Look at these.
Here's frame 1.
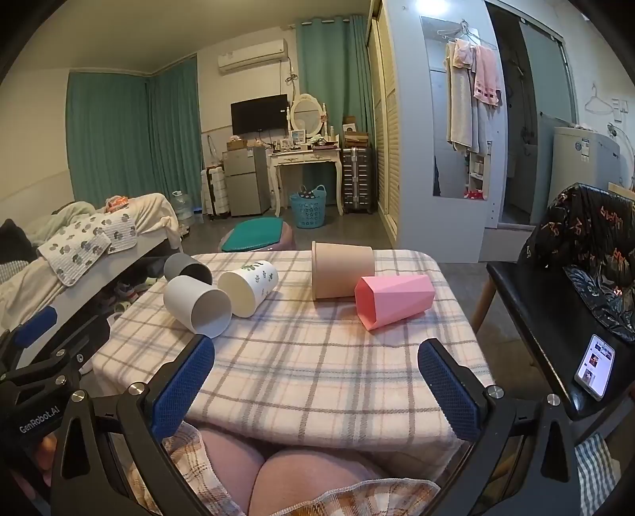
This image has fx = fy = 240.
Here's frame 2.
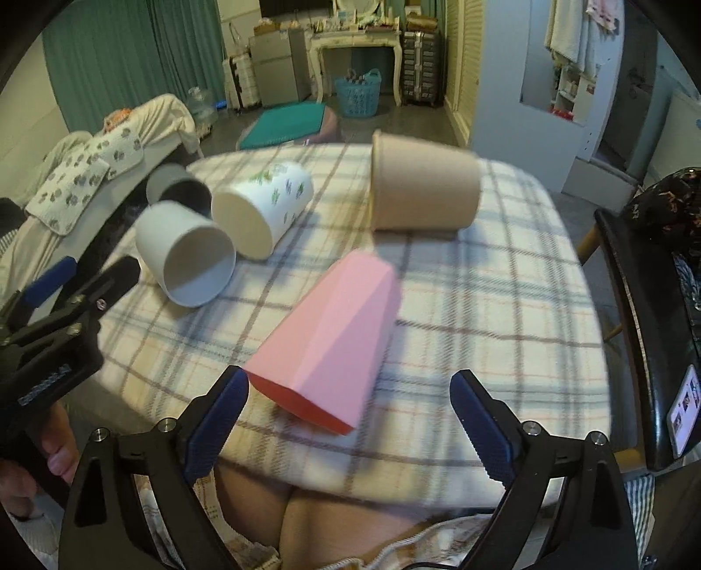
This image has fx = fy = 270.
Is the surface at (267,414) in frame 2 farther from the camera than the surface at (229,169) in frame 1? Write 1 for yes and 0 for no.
0
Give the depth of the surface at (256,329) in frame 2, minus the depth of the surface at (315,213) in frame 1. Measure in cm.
-196 cm.
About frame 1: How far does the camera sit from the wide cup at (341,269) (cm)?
33 cm.
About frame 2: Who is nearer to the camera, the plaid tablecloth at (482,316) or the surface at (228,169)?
The plaid tablecloth at (482,316).
